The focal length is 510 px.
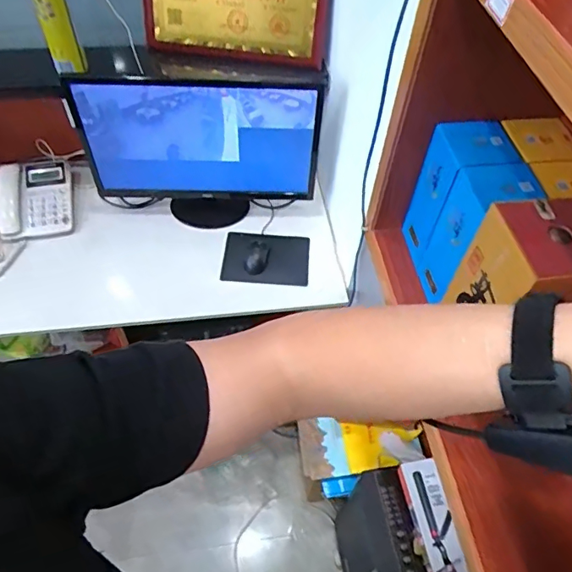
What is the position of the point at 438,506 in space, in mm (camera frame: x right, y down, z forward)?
(331, 477, 1097)

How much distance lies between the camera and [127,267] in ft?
5.027

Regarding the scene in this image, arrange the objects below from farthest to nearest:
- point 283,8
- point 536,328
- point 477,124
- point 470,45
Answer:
point 283,8 > point 477,124 > point 470,45 > point 536,328

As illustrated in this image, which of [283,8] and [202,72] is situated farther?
[202,72]

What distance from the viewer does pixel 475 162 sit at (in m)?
0.740

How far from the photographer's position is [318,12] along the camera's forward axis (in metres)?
1.123

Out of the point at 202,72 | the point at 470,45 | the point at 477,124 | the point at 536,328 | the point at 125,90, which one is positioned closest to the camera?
the point at 536,328

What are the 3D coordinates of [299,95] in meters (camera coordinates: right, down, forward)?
(0.031, -0.417, 1.109)

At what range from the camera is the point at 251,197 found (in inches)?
54.50

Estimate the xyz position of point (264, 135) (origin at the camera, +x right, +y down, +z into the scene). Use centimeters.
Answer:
(-5.2, -36.5, 123.1)

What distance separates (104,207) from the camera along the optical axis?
1442mm

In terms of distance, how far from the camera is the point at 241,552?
1.658 meters

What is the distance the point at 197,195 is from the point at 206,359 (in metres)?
1.099

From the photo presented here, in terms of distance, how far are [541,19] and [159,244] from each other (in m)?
1.242

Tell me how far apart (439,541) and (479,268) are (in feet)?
2.185

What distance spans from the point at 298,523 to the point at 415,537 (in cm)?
66.9

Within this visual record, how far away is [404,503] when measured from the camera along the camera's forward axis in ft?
3.770

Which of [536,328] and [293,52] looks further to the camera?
[293,52]

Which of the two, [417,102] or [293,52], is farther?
[293,52]

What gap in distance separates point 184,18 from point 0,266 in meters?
0.796

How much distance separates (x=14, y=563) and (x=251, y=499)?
1581mm

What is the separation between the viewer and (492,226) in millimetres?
640

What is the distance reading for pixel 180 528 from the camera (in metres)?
1.666
